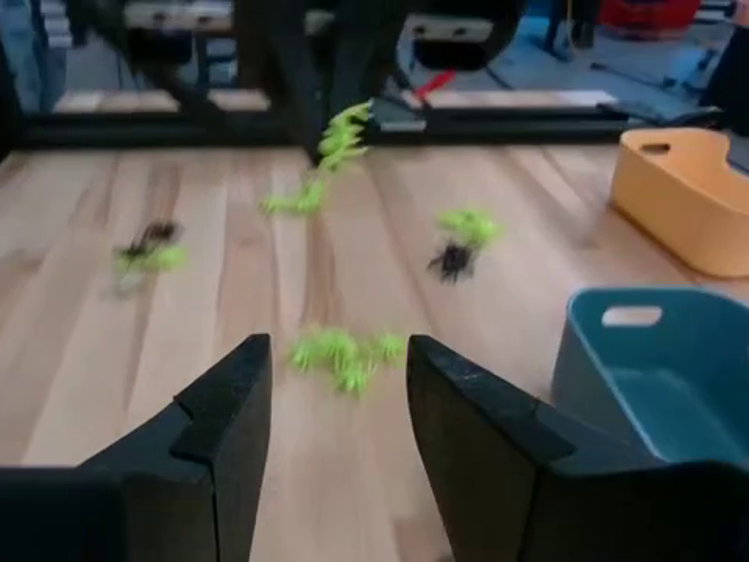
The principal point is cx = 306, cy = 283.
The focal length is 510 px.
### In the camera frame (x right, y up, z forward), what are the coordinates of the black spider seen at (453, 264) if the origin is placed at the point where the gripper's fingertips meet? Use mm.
(104, 28, 276)

